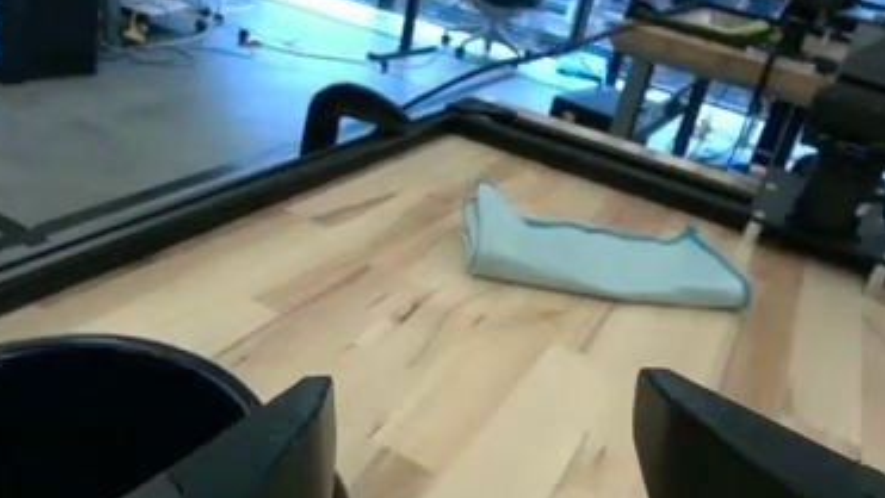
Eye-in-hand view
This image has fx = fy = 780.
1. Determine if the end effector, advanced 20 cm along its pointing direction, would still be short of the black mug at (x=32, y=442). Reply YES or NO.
NO
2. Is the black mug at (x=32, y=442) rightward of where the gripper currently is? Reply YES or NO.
NO
